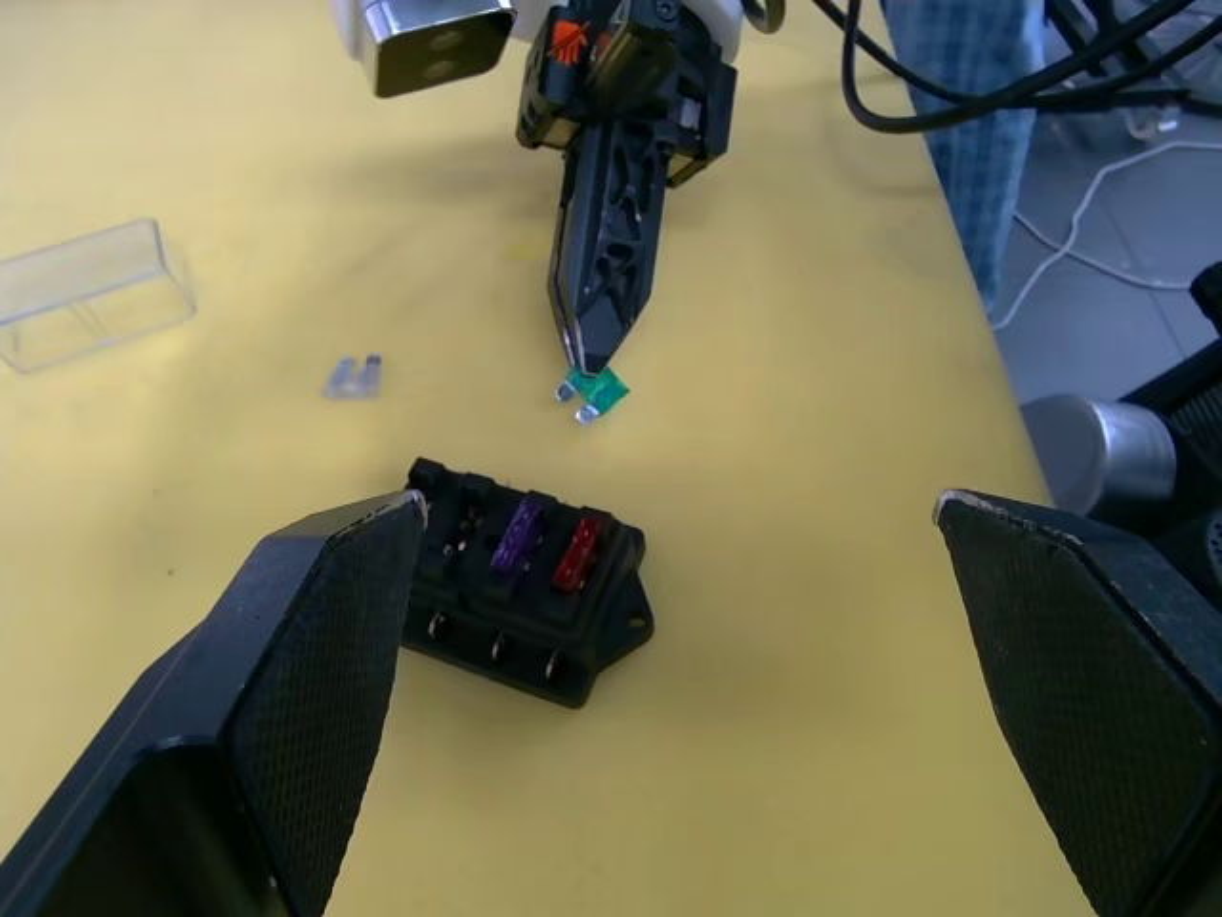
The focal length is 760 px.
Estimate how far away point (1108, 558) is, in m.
0.07
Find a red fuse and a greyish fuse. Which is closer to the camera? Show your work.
Red fuse: at (579, 551), depth ≈ 18.7 cm
Greyish fuse: at (354, 377), depth ≈ 26.1 cm
Depths: 18.7 < 26.1
Closer to the camera: red fuse
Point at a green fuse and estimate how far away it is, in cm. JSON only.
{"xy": [602, 392], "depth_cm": 24.0}
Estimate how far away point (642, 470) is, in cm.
23.2
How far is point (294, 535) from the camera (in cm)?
7.7
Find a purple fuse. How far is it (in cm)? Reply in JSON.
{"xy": [520, 539], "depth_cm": 18.9}
